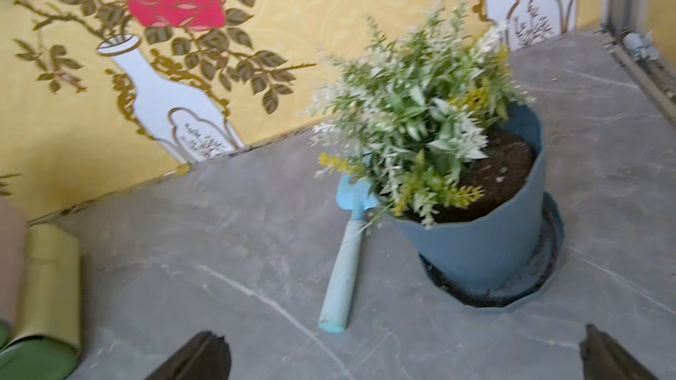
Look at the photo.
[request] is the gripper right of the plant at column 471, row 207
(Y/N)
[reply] N
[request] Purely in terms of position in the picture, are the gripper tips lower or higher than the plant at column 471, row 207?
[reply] lower
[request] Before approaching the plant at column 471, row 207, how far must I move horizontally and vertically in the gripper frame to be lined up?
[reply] 0.051m to the right and 0.064m down
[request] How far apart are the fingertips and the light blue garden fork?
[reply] 0.297m
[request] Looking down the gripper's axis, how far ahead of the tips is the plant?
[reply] 0.145m
